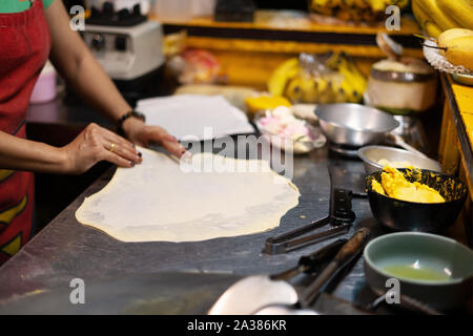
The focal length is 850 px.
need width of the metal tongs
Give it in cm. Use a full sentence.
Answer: The estimated width of the metal tongs is 4 centimeters.
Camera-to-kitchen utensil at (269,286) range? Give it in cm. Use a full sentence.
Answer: The camera is separated from the kitchen utensil at (269,286) by 115 centimeters.
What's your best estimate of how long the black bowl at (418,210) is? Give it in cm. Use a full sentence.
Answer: Along its longest axis, the black bowl at (418,210) measures 15 centimeters.
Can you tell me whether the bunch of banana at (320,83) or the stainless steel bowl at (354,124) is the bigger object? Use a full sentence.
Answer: In the comparison of the bunch of banana at (320,83) and the stainless steel bowl at (354,124), the larger is the bunch of banana.
